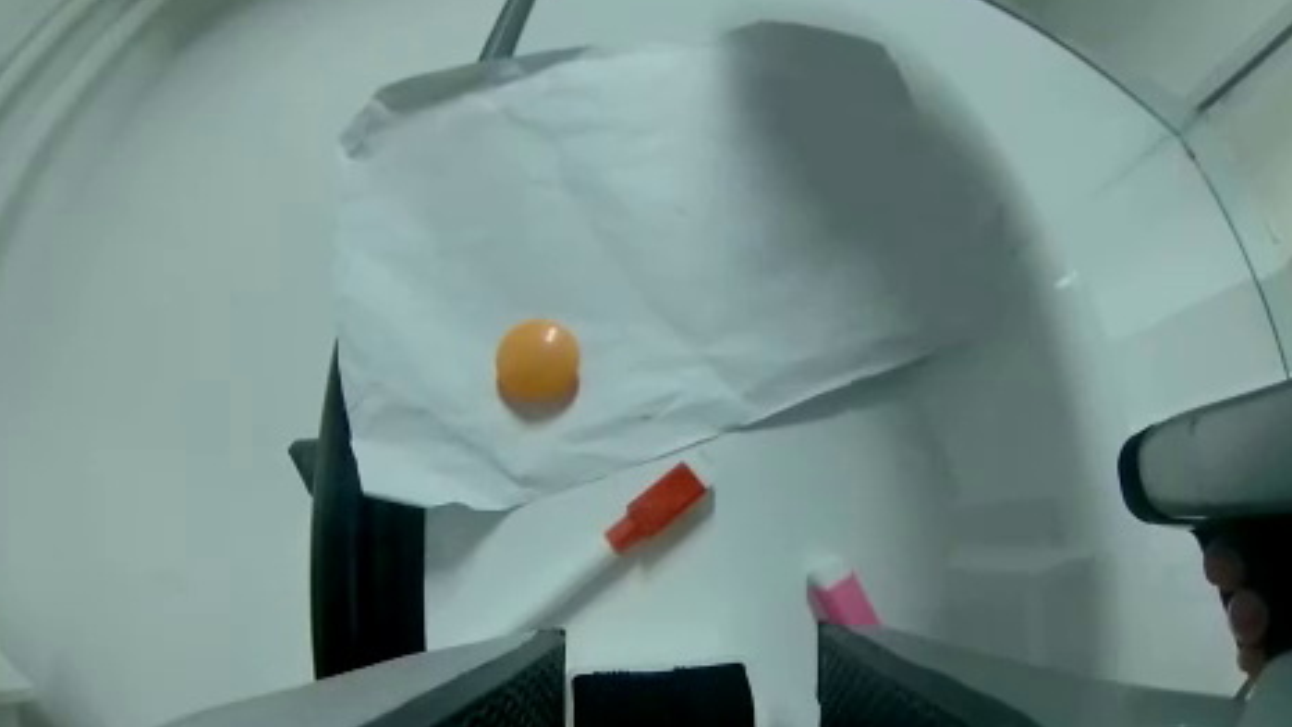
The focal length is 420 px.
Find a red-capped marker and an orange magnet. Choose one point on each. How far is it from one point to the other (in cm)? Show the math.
Red-capped marker: pixel (652, 509), depth ≈ 13.0 cm
Orange magnet: pixel (533, 367), depth ≈ 13.8 cm
Gap in the image plane ≈ 6.2 cm
Depth gap = 13.8 − 13.0 = 0.8 cm
Distance = √(gap in the image plane² + depth gap²) = √(6.2² + 0.8²) = 6.3 cm
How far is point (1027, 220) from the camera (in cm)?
20.1
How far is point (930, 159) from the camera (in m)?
0.180
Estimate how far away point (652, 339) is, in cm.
15.0
